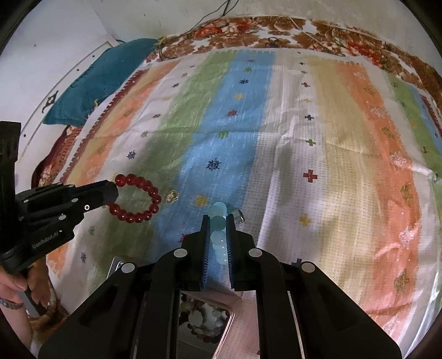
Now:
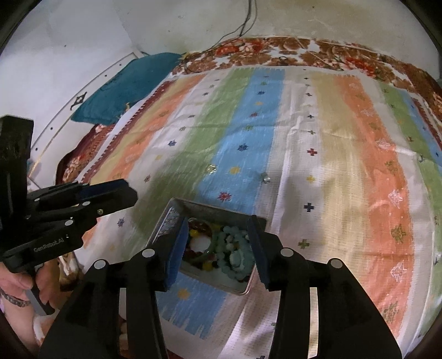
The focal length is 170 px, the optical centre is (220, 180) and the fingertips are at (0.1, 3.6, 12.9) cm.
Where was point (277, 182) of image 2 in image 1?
[258, 224]
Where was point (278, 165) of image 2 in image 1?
[260, 197]
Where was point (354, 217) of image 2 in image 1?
[355, 271]
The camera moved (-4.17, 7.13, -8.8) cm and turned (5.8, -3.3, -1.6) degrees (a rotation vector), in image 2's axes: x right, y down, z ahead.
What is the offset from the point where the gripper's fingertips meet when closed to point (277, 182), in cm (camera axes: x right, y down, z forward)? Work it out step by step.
In image 1: (258, 224)
Lens distortion: small
With the camera's turn undone = (258, 224) rotated by (-5.8, 3.3, 1.6) degrees = (268, 245)
Parallax in y = 245 - 182 = 63 px
Pixels from centre = 245 - 180 = 65 px
Depth = (focal length * move down - pixels from centre * move ahead) / parallax = (170 * 7.13 - 65 * (-8.8)) / 63 = (1212.1 - (-572)) / 63 = 1784.1 / 63 = 28.3 cm
Right of the camera ≈ 9.9 cm
Down from the camera ≈ 0.3 cm
Offset = (right, down, depth) - fingertips = (9.9, 0.3, 28.3) - (0.1, 3.6, 12.9) = (9.8, -3.3, 15.4) cm
Between the fingers? no
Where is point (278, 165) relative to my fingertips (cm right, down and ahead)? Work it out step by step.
In image 1: (260, 197)
Lens distortion: small
With the camera's turn undone = (260, 197) rotated by (-5.8, 3.3, 1.6) degrees = (270, 216)
Parallax in y = 216 - 165 = 51 px
Pixels from centre = 216 - 180 = 36 px
Depth = (focal length * move down - pixels from centre * move ahead) / parallax = (170 * 7.13 - 36 * (-8.8)) / 51 = (1212.1 - (-316.8)) / 51 = 1528.9 / 51 = 30.0 cm
Right of the camera ≈ 10.6 cm
Down from the camera ≈ -2.7 cm
Offset = (right, down, depth) - fingertips = (10.6, -2.7, 30.0) - (0.1, 3.6, 12.9) = (10.5, -6.3, 17.1) cm
Between the fingers? no
